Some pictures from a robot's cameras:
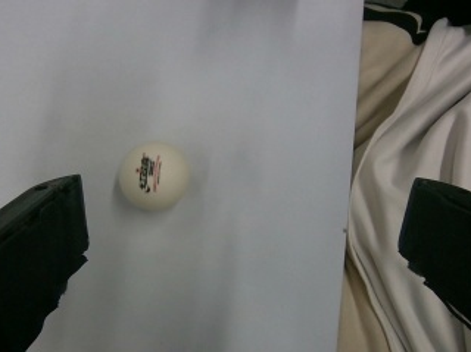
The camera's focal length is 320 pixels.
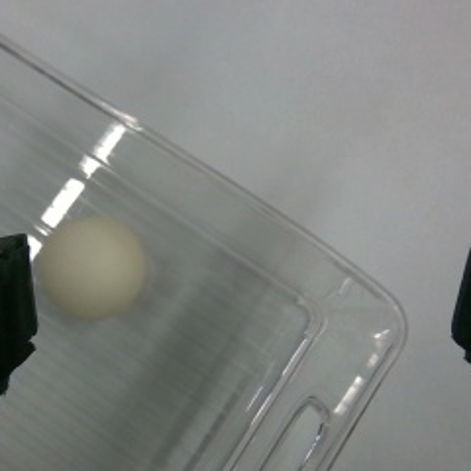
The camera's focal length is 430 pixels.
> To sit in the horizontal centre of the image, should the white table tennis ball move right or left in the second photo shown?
right
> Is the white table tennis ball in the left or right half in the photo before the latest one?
left
